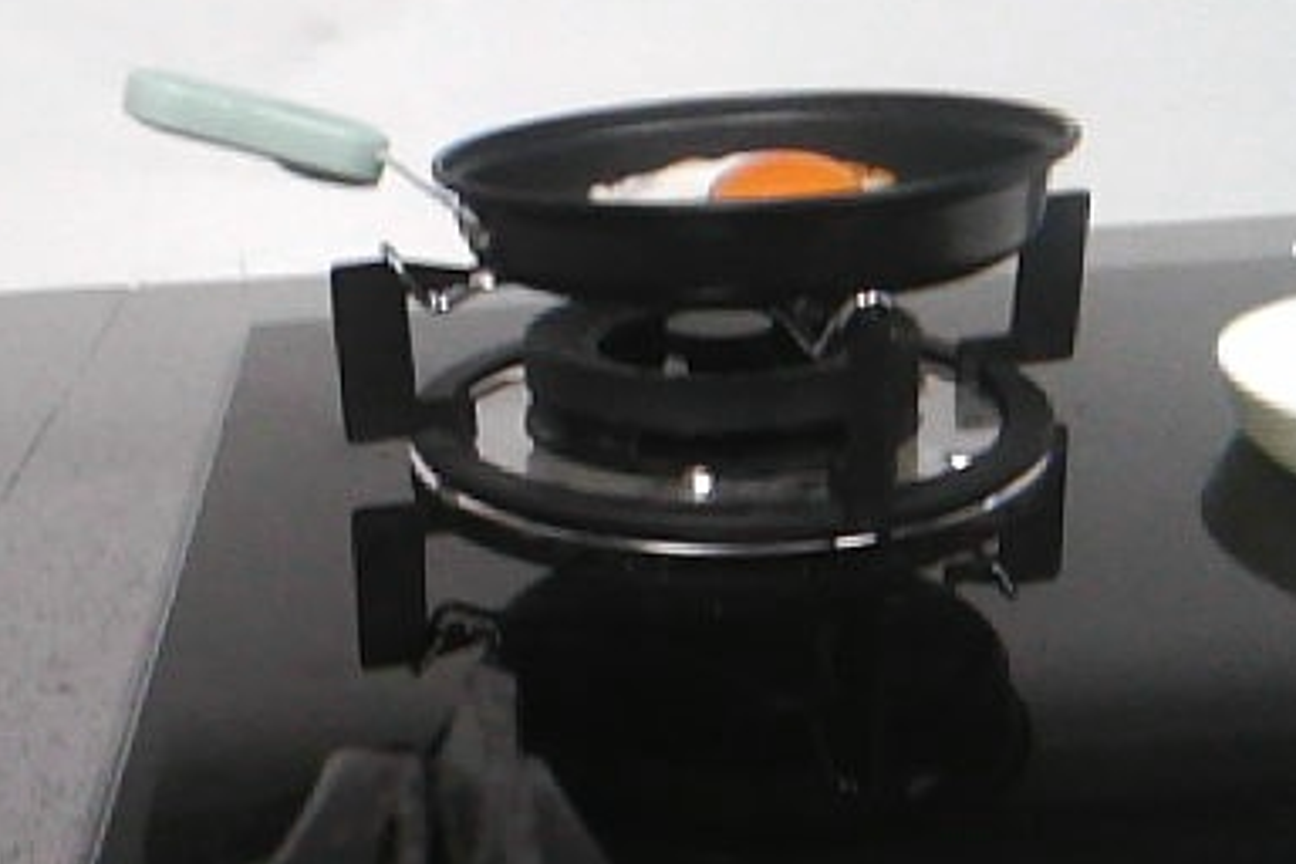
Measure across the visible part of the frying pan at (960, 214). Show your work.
Real span ≈ 13.8 cm
Edge pixels: (459, 218), (1045, 179)
Span in pixels = √((1045 − 459)² + (218 − 179)²) = 587 px
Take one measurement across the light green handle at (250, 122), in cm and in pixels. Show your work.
Real span ≈ 6.4 cm
Edge pixels: (125, 87), (384, 161)
Span in pixels = √((384 − 125)² + (161 − 87)²) = 269 px
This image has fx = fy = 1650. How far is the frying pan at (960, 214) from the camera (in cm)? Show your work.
Distance from the camera = focal length × real span ÷ span in pixels = 1650 × 13.8 ÷ 587 = 38.8 cm
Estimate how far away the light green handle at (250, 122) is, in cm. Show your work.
Distance from the camera = focal length × real span ÷ span in pixels = 1650 × 6.4 ÷ 269 = 39.3 cm
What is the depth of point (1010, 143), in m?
0.45
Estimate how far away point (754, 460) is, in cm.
41.8
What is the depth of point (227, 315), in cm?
67.4
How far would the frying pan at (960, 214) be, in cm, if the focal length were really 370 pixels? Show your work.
Distance from the camera = focal length × real span ÷ span in pixels = 370 × 13.8 ÷ 587 = 8.7 cm
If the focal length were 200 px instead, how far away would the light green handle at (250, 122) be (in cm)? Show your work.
Distance from the camera = focal length × real span ÷ span in pixels = 200 × 6.4 ÷ 269 = 4.8 cm
